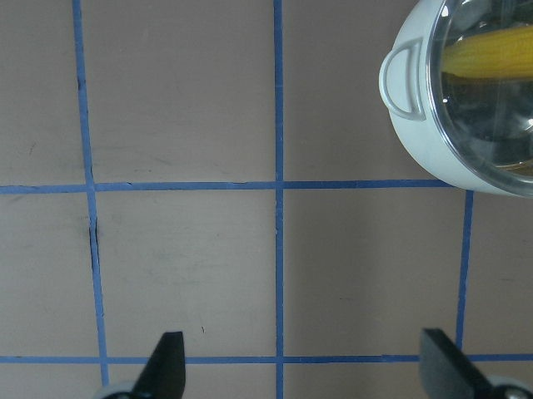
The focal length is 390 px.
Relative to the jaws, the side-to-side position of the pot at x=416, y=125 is 0.132 m to the right.
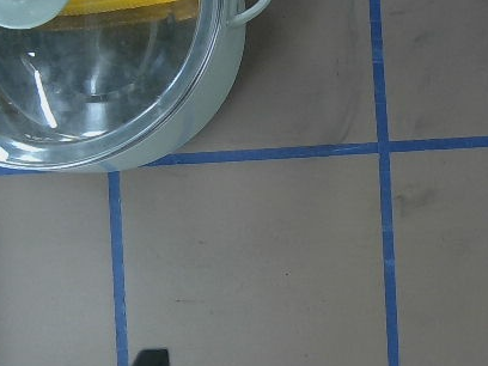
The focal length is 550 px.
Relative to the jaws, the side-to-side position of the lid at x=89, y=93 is 0.179 m to the left.
